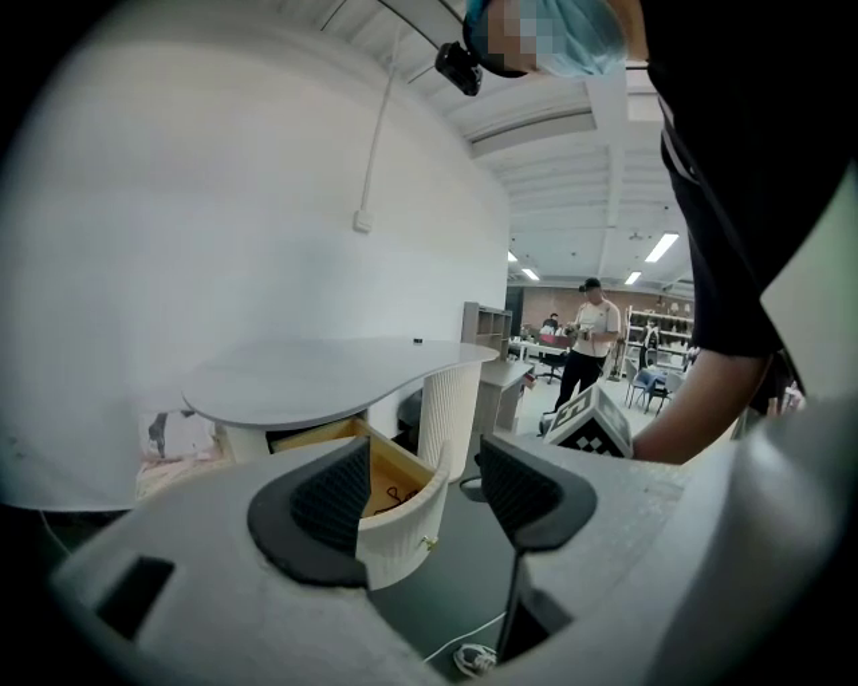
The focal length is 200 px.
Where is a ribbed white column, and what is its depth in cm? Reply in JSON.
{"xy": [451, 389], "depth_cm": 90.4}
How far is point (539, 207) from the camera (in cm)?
237.8
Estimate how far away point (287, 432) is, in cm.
36.7
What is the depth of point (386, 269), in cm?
103.7
